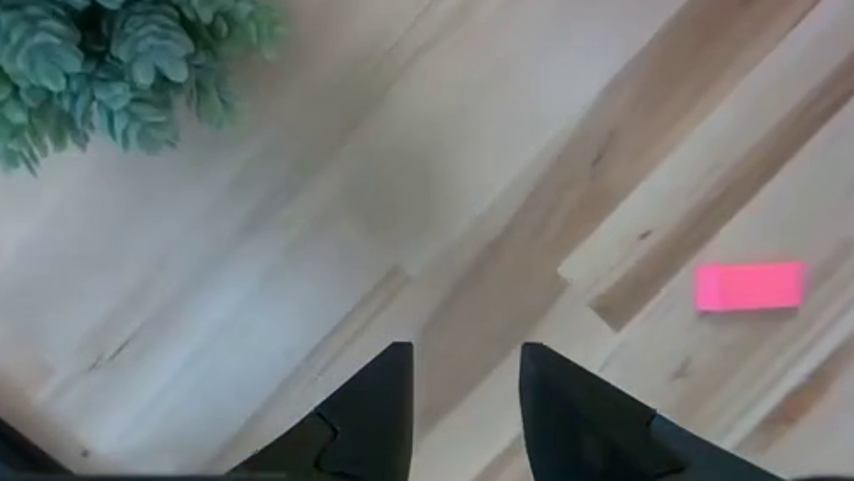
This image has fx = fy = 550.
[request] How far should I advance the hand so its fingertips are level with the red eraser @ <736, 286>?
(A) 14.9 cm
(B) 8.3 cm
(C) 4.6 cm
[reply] A
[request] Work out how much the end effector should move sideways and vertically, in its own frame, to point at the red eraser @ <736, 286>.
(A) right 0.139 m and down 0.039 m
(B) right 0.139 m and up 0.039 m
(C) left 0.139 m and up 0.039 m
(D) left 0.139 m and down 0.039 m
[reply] A
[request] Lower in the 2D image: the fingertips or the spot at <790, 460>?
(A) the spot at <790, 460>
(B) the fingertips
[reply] A
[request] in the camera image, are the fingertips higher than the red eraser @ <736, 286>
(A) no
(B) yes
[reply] A
